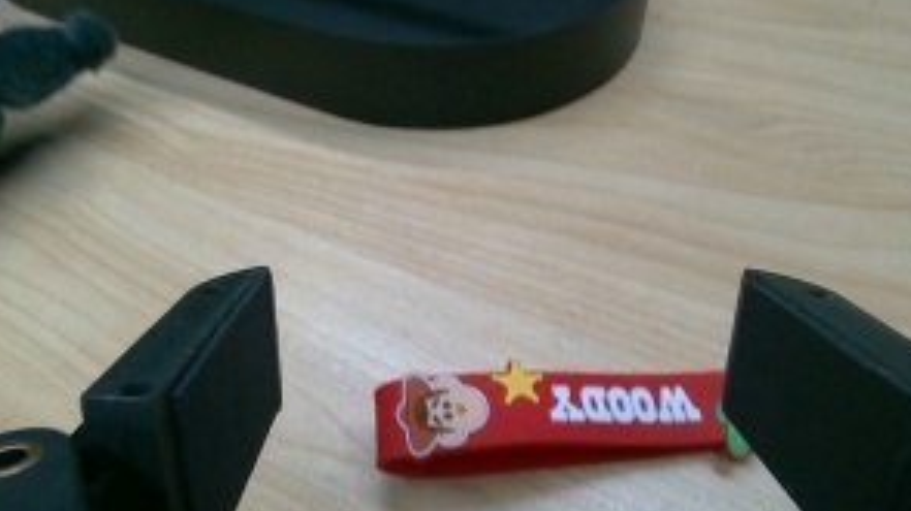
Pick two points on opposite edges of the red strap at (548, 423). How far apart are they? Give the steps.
True size ≈ 1.8 cm
Edge pixels: (543, 372), (553, 462)
Apparent size = √((553 − 543)² + (462 − 372)²) = 91 px
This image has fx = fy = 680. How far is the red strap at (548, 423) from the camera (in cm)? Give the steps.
Depth = focal length × true size ÷ apparent size = 680 × 1.8 ÷ 91 = 13.5 cm
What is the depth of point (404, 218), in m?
0.187
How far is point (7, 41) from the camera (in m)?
0.187
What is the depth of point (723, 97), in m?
0.221
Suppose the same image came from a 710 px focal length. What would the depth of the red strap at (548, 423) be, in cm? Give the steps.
Depth = focal length × true size ÷ apparent size = 710 × 1.8 ÷ 91 = 14.0 cm
